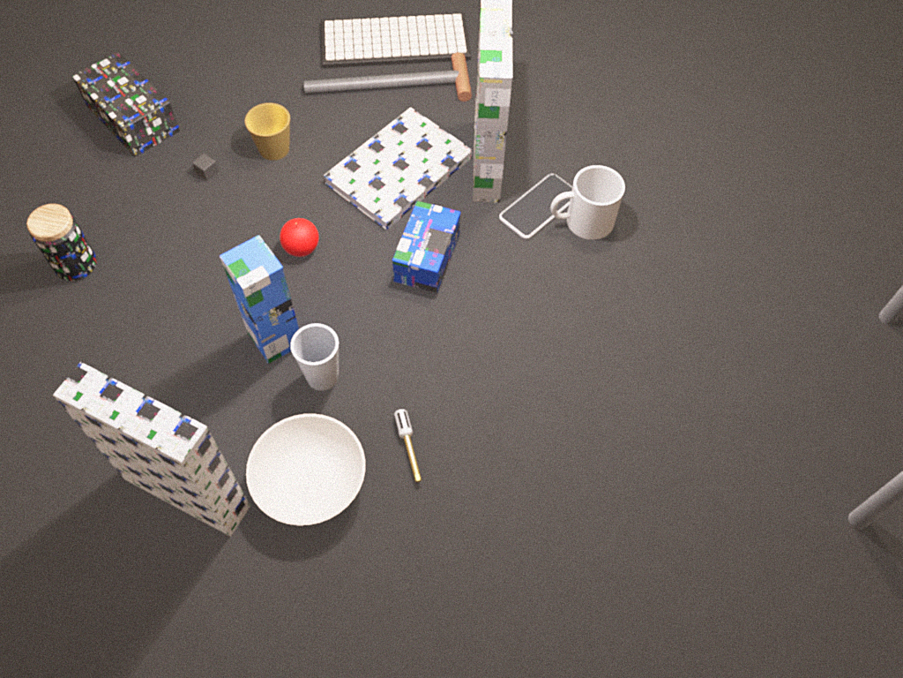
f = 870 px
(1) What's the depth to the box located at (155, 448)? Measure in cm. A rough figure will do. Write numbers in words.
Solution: one hundred three centimetres
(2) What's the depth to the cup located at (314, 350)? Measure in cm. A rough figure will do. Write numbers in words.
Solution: one hundred thirty-seven centimetres
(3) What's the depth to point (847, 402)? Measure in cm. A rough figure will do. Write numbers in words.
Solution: one hundred thirty-nine centimetres
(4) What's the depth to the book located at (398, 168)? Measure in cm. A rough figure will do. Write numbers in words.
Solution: one hundred fifty-nine centimetres
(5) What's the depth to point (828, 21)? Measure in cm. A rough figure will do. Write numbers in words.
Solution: one hundred eighty-five centimetres
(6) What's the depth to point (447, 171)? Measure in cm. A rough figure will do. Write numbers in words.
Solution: one hundred sixty centimetres
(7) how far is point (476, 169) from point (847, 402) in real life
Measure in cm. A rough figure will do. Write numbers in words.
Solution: seventy-two centimetres
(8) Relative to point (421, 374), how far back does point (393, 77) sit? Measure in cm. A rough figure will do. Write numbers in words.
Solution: thirty centimetres
